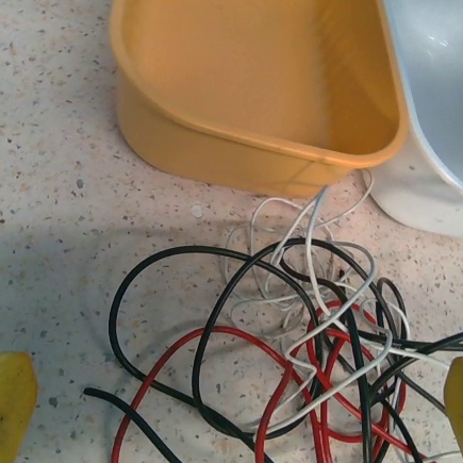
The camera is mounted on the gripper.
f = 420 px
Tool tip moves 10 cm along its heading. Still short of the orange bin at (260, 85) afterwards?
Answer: yes
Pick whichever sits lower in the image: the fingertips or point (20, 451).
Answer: point (20, 451)
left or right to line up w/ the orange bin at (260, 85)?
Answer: right
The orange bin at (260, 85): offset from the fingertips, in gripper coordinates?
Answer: right 1.3 cm / up 2.9 cm / forward 23.6 cm
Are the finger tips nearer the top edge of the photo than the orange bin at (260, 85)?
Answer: no
